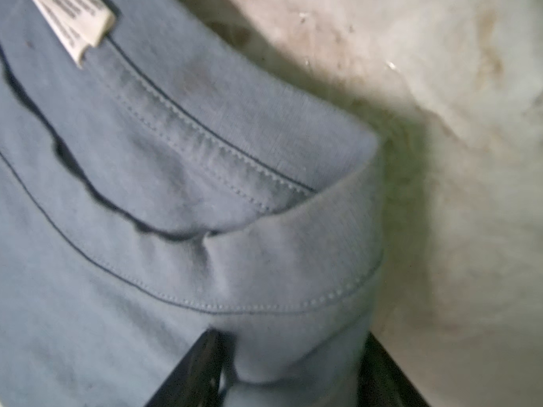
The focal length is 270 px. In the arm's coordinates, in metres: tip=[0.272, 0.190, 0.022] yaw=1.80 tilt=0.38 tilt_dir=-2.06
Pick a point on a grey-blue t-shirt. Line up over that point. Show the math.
Grey-blue t-shirt: at (147, 198)
Going straight down, the gripper lands at: (289, 344)
Offset right in the picture: about -0.046 m
Offset up in the picture: about 0.049 m
Picture right, in the arm's axes = (cos(yaw), sin(yaw)) = (cos(1.80), sin(1.80)) = (-0.227, 0.974)
Picture up, in the arm's axes = (-sin(yaw), cos(yaw)) = (-0.974, -0.227)
Move = offset right * picture right + offset up * picture up = -0.046 * (-0.227, 0.974) + 0.049 * (-0.974, -0.227) = (-0.037, -0.056) m
New position = tip + move = (0.272, 0.190) + (-0.037, -0.056) = (0.235, 0.134) m
Length of the move = sqrt((-0.037)^2 + (-0.056)^2) = 0.067 m
Lined up to begin with (within 0.02 m)? 0.067 >= 0.02, so no
